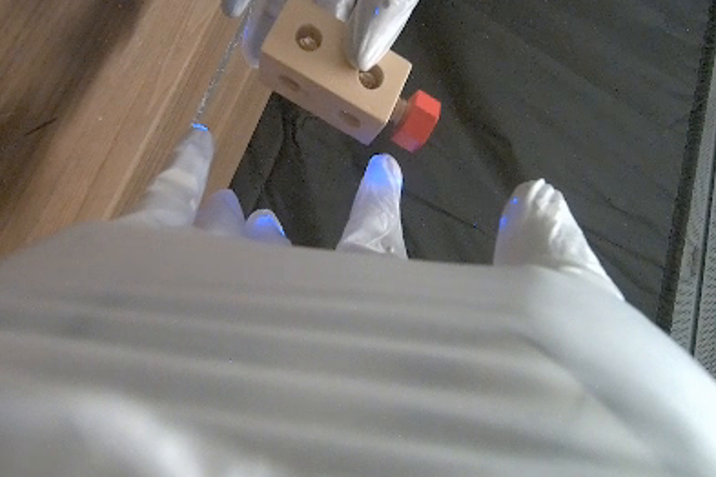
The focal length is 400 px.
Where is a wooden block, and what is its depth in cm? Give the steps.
Location: (347, 95)
Edges: (270, 32), (394, 106)
Size in the image = √((394 - 270)² + (106 - 32)²) = 144 px
Actual size ≈ 6.1 cm
Distance = focal length · actual size / size in the image = 400 · 6.1 / 144 = 16.9 cm
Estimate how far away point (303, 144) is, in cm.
71.1
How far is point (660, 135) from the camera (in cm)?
82.0
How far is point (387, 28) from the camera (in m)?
0.170
